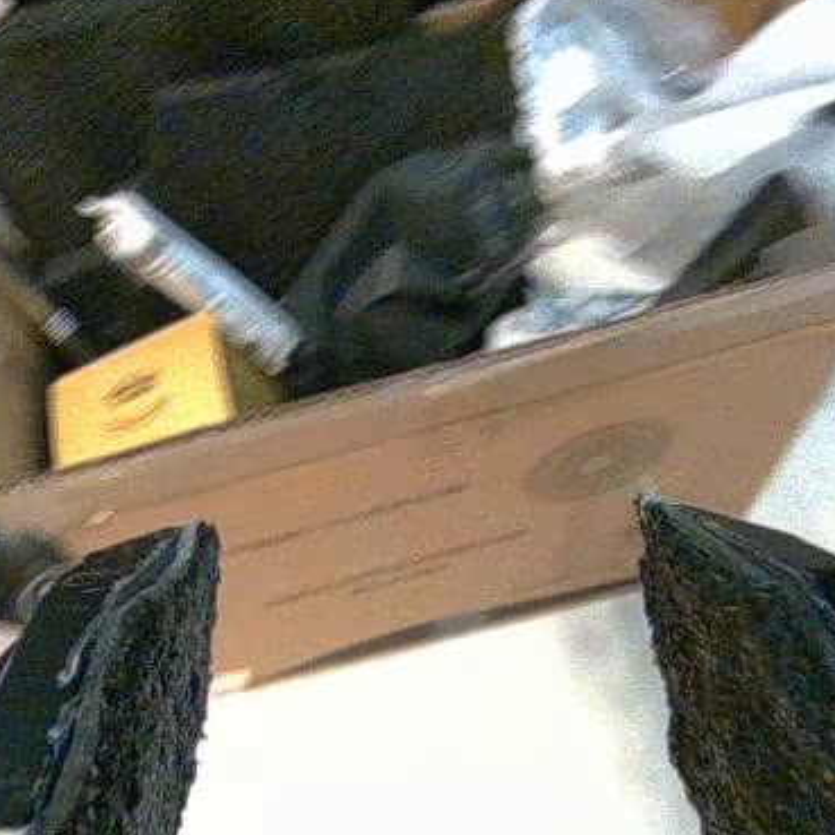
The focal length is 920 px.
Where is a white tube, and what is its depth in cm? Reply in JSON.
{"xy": [186, 274], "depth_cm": 43.6}
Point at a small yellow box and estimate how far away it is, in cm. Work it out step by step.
Pixel: (139, 390)
Edges: (50, 432), (243, 355)
Apparent size = √((243 − 50)² + (432 − 355)²) = 208 px
Physical size ≈ 10.9 cm
Distance from the camera = focal length × physical size / apparent size = 920 × 10.9 / 208 = 48.2 cm
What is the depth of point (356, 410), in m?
0.396
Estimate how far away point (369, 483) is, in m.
0.471
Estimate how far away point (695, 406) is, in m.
0.475
